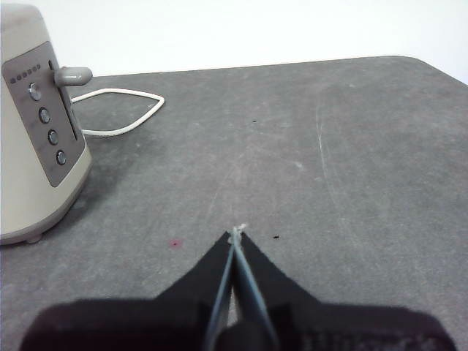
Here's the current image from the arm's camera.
From the fingertips, the distance to the toaster at (33, 132) comes to 22cm.
